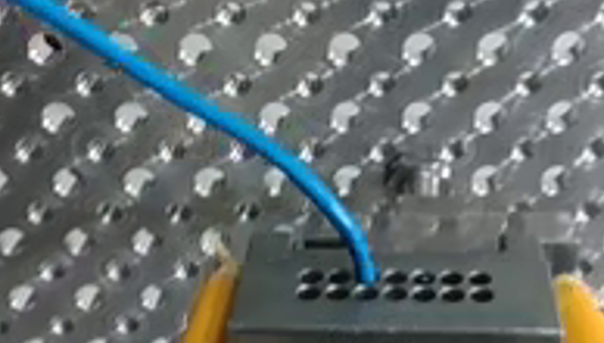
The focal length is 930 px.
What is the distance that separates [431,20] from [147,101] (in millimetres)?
79

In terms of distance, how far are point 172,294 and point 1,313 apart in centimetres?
5.3

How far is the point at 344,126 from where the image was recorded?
0.256 m

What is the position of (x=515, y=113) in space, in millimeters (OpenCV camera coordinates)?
(58, -16, 249)

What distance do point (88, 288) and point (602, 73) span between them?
0.534ft

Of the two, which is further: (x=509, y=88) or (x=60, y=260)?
(x=60, y=260)

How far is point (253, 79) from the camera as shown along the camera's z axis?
252mm

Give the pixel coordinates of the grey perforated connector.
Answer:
[390,313]

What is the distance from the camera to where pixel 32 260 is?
284 mm

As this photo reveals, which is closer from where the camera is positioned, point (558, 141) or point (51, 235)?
point (558, 141)

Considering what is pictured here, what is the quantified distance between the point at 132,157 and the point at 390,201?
2.87 inches

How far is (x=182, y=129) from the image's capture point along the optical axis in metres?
0.261

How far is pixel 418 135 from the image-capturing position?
0.837ft

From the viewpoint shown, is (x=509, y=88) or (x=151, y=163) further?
(x=151, y=163)

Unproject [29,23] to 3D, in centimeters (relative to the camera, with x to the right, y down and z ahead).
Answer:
(-7.0, -3.8, 25.0)

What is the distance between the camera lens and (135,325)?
29.5 cm

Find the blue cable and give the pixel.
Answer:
(79,35)

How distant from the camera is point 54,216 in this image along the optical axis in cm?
27.7

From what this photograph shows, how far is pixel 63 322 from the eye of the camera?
0.298 metres
